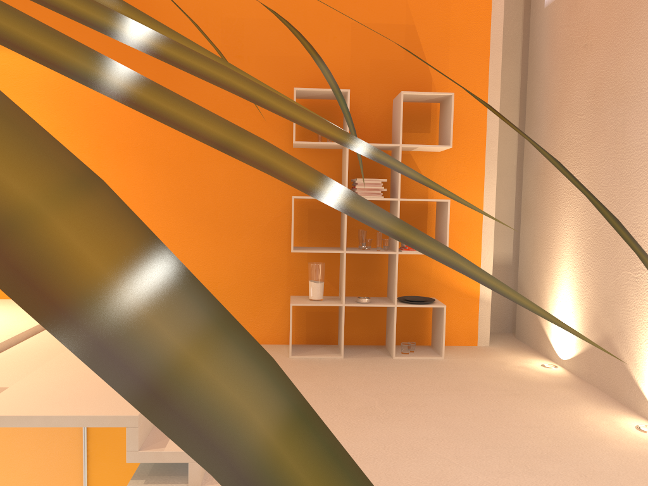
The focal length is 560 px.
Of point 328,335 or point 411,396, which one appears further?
point 328,335

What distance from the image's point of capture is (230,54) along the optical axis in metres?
4.42

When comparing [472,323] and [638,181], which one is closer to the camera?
[638,181]

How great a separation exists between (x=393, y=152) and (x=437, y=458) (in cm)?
248

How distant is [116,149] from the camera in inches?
174

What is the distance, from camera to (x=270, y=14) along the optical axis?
441 cm

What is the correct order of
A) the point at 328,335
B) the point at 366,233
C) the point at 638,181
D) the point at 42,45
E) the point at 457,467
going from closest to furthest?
the point at 42,45
the point at 457,467
the point at 638,181
the point at 366,233
the point at 328,335

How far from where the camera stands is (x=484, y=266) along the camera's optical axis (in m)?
4.66

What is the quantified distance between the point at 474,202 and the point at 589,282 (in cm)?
116

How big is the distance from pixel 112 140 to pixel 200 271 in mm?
1235

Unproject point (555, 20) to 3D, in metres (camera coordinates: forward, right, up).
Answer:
(4.36, 1.80, 1.73)

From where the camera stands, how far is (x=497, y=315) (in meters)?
5.21

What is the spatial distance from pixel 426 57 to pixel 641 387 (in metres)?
2.83

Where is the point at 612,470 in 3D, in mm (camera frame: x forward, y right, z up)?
(2527, 1298, -1024)

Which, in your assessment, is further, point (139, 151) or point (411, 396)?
point (139, 151)

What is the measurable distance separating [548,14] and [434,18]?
91 centimetres

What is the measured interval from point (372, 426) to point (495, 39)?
324 cm

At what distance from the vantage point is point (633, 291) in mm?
3294

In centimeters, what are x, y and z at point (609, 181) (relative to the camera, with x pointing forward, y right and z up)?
(357, 182, 39)

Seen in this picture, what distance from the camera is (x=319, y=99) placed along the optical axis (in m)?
4.42

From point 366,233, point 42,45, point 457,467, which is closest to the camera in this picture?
point 42,45

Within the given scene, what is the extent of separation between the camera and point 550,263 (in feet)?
14.3

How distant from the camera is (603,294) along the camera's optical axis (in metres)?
3.62
